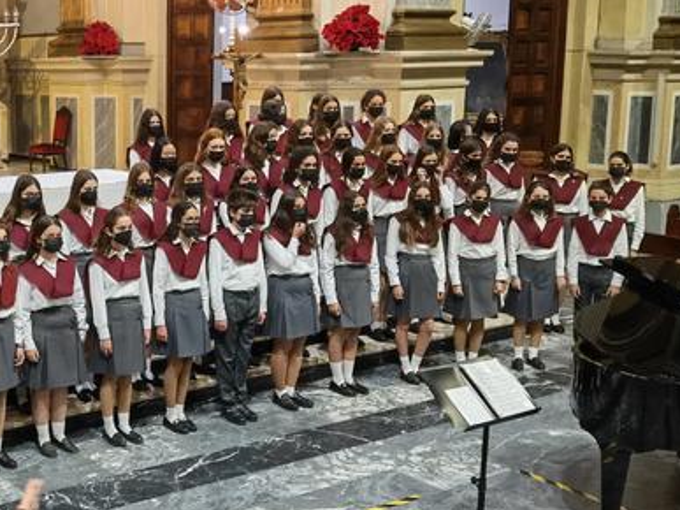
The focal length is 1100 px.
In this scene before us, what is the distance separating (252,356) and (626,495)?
11.0 ft

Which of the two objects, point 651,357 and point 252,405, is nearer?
point 651,357

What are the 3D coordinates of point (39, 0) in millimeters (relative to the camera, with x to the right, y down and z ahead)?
(-5179, -4439, 18587)

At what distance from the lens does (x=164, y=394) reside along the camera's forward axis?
27.9 ft

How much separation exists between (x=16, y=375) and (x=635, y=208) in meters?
6.21

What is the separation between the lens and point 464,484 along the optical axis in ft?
24.4

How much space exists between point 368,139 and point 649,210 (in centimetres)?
608

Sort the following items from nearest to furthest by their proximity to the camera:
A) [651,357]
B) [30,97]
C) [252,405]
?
[651,357] < [252,405] < [30,97]

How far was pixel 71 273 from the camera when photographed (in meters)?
7.18

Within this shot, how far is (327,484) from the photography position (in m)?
7.26

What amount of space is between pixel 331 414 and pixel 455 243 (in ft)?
5.98

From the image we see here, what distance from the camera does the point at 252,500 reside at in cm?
690

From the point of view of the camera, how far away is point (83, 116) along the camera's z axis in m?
17.5

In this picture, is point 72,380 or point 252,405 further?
point 252,405

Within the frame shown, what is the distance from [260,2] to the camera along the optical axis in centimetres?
1380

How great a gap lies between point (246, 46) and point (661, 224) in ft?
20.9

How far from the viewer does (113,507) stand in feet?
21.7

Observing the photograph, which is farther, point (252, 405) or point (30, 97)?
point (30, 97)

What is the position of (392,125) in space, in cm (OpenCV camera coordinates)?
(47, -130, 1155)

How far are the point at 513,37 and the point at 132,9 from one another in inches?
226

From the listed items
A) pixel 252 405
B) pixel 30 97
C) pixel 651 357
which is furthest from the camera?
pixel 30 97

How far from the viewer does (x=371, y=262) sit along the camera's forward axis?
8.96m

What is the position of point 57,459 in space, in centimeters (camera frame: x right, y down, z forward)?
(-192, 141, 731)
